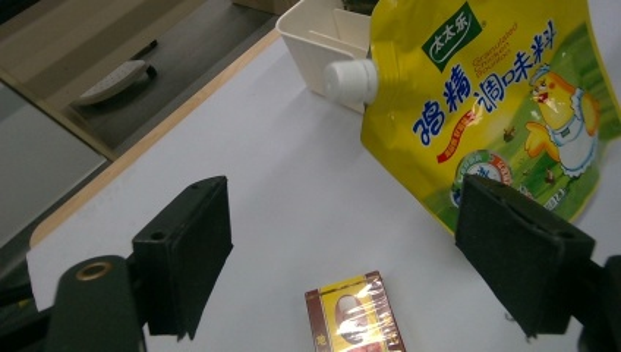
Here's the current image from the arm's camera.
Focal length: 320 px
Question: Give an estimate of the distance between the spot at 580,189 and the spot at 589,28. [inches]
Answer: roughly 4.1 in

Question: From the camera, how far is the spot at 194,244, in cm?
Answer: The depth is 7.3 cm.

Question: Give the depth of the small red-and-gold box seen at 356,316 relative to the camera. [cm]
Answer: Somewhere near 22.1 cm.

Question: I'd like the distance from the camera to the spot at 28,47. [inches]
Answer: The spot at 28,47 sits about 40.8 in away.

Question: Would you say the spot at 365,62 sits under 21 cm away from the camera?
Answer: yes

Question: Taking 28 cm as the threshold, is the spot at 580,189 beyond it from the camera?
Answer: no

